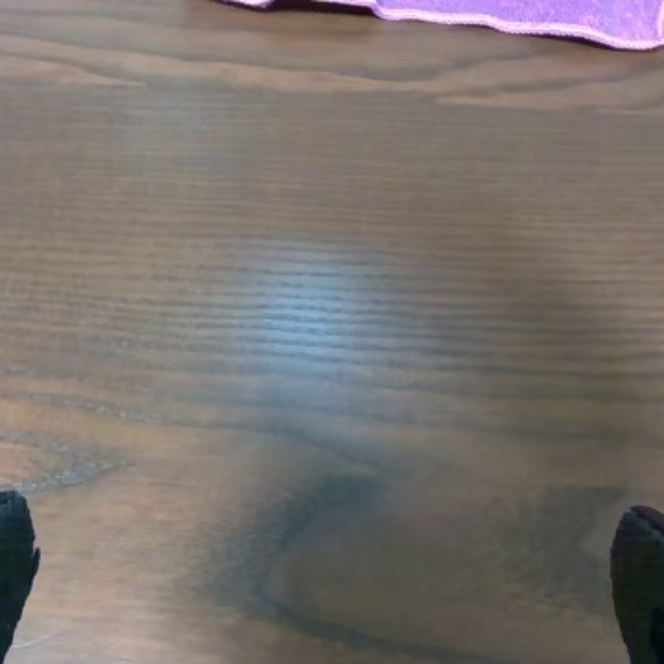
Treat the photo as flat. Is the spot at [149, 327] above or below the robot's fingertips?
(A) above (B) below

A

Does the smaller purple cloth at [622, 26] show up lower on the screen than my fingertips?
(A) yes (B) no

B

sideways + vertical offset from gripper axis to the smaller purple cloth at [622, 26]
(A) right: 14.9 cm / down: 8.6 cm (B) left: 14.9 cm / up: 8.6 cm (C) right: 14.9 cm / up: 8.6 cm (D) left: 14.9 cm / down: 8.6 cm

C

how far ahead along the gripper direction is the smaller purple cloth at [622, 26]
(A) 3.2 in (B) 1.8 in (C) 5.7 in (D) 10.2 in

D

